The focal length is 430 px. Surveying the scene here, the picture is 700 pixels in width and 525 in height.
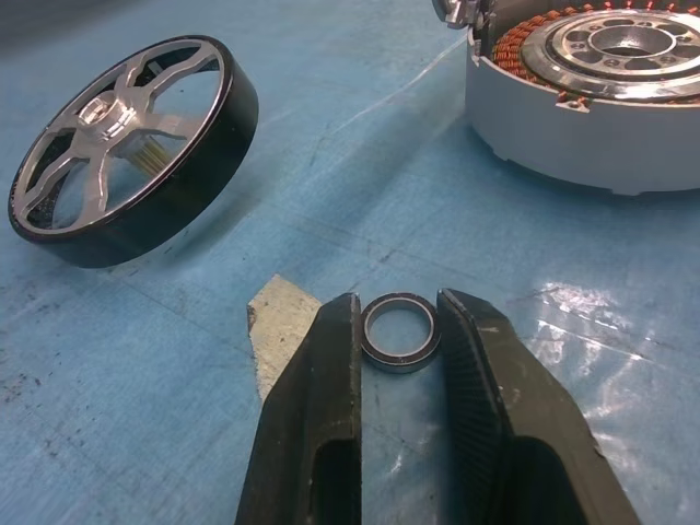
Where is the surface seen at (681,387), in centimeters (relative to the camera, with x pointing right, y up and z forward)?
(6.5, -2.4, 8.5)

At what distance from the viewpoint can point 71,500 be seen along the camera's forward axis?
8.8 cm

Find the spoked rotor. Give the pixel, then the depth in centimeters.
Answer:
(132, 213), 11.1 centimeters

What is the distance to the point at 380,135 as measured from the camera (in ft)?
0.52

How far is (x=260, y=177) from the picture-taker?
150 mm

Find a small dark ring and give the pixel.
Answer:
[401, 331]

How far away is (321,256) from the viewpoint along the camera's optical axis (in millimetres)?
122

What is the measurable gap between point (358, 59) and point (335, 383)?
177 mm

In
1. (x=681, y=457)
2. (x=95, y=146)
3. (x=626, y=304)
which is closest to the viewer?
(x=681, y=457)

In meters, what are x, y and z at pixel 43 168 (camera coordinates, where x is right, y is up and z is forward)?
(-0.105, 0.033, 0.145)

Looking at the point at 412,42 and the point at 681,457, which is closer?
the point at 681,457

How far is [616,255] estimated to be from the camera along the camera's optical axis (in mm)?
108

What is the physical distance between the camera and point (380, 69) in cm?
19.4

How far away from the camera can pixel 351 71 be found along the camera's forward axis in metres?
0.20

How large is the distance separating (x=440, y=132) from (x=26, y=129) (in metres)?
0.20

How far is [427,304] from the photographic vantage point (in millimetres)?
104

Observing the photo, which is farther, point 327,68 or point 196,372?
point 327,68

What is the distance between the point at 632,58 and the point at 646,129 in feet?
0.11

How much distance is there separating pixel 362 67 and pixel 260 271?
12.3cm
